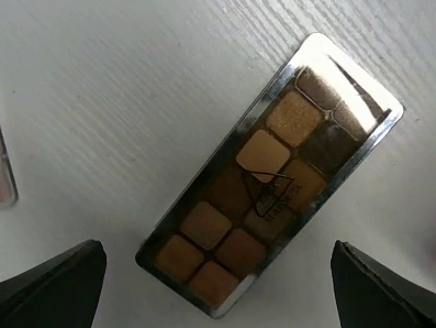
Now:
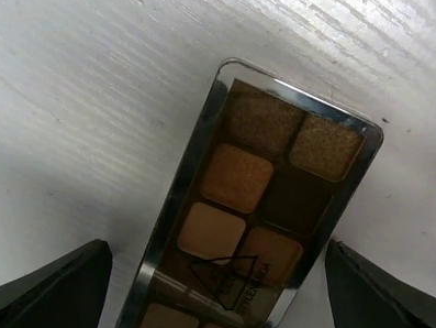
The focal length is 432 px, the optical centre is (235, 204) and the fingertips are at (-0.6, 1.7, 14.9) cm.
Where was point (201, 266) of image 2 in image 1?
[249, 177]
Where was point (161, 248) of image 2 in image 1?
[225, 157]
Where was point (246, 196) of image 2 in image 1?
[296, 134]
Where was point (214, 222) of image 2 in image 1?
[269, 147]
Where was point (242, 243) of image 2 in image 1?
[284, 168]
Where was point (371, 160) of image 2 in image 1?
[387, 132]
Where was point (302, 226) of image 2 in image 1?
[328, 168]
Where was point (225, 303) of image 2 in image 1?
[259, 210]
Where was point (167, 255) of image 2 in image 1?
[227, 164]
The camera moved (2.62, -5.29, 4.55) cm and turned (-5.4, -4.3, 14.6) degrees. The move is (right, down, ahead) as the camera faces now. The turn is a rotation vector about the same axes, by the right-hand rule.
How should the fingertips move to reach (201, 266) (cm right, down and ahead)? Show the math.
Match in image 1: (249, 177)
Lens distortion: small
Corrected for the turn = (249, 177) rotated by (5.4, 4.3, -14.6) degrees = (269, 129)
Disparity in y = 129 - 266 = -137 px
Pixels from centre = 129 - 204 = -75 px
Depth = (focal length * move down - pixels from centre * move ahead) / disparity = (432 * (-5.29) - (-75) * 4.55) / (-137) = (-2285.28 - (-341.25)) / (-137) = -1944.03 / (-137) = 14.2 cm
Right of the camera = (x - centre x) * depth / focal length = (201 - 235) * 14.2 / 432 = -1.1 cm
Down from the camera = (y - centre y) * depth / focal length = (266 - 204) * 14.2 / 432 = 2.0 cm
Offset = (right, down, depth) - fingertips = (-1.1, 2.0, 14.2) - (-0.6, 1.7, 14.9) = (-0.5, 0.3, -0.7) cm
Is that point where the fingertips would close? yes
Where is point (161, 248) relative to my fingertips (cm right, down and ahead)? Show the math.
Match in image 1: (225, 157)
Lens distortion: small
Corrected for the turn = (225, 157) rotated by (5.4, 4.3, -14.6) degrees = (240, 116)
Disparity in y = 116 - 248 = -132 px
Pixels from centre = 116 - 204 = -88 px
Depth = (focal length * move down - pixels from centre * move ahead) / disparity = (432 * (-5.29) - (-88) * 4.55) / (-132) = (-2285.28 - (-400.4)) / (-132) = -1884.88 / (-132) = 14.3 cm
Right of the camera = (x - centre x) * depth / focal length = (161 - 235) * 14.3 / 432 = -2.4 cm
Down from the camera = (y - centre y) * depth / focal length = (248 - 204) * 14.3 / 432 = 1.5 cm
Offset = (right, down, depth) - fingertips = (-2.4, 1.5, 14.3) - (-0.6, 1.7, 14.9) = (-1.8, -0.2, -0.6) cm
Is that point where the fingertips would close? yes
